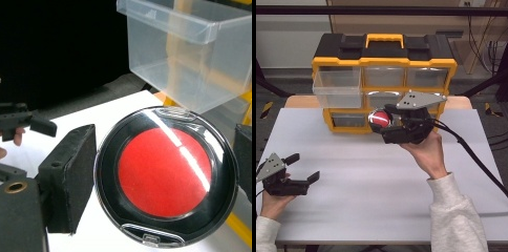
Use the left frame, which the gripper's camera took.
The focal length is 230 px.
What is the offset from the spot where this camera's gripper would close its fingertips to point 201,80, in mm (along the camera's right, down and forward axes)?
(43, -46, 70)

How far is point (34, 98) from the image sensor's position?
1.537 metres

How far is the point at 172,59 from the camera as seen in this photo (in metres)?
0.198

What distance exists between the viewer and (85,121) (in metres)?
0.538

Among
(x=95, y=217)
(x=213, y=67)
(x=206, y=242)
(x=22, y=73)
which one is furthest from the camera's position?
(x=22, y=73)

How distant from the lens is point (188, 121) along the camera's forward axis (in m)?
0.086

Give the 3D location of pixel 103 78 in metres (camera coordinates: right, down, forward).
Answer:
(-0.166, -0.361, 1.746)

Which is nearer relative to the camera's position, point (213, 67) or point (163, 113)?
point (163, 113)

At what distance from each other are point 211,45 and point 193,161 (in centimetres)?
11.7

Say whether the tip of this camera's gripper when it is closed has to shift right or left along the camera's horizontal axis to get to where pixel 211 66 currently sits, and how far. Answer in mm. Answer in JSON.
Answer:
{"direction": "right", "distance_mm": 50}

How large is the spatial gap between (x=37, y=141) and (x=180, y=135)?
0.453 meters

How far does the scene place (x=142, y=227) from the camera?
0.242ft

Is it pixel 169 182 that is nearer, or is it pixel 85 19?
pixel 169 182

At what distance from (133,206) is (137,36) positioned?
0.628ft

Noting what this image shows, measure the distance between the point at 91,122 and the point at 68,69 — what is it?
1.115 metres

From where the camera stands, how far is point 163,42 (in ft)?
0.655

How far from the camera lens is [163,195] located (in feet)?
0.249

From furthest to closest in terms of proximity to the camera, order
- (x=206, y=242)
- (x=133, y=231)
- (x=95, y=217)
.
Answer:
(x=95, y=217), (x=206, y=242), (x=133, y=231)

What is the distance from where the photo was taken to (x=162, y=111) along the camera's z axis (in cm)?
8.9

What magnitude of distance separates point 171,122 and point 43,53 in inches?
57.51

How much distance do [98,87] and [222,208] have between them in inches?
75.11

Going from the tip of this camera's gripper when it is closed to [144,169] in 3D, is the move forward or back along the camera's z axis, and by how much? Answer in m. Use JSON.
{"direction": "back", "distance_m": 0.030}

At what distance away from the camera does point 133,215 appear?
0.076 meters

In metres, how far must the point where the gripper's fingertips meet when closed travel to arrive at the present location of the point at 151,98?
0.512

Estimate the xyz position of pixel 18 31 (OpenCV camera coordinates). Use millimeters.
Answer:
(-564, -501, 1247)

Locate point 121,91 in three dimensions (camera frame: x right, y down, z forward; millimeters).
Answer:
(-34, -276, 1858)

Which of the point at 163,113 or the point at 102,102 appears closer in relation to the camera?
the point at 163,113
